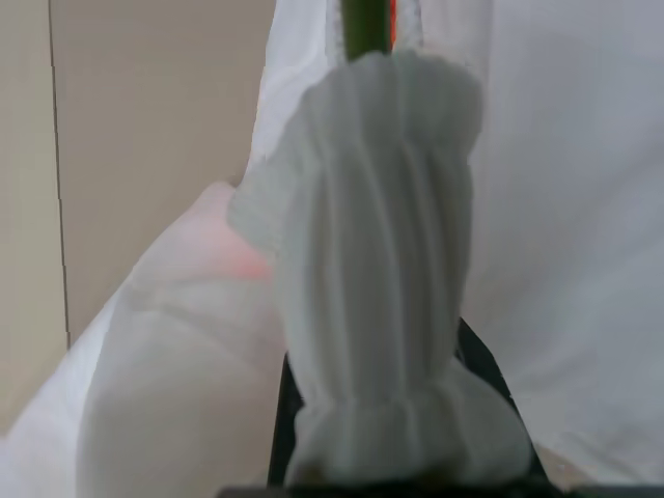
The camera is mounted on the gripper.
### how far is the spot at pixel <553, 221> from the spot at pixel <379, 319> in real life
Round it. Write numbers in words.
Ten centimetres.

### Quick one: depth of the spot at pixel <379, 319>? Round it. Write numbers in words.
Six centimetres.

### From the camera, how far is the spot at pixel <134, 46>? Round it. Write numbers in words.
Twenty-one centimetres.

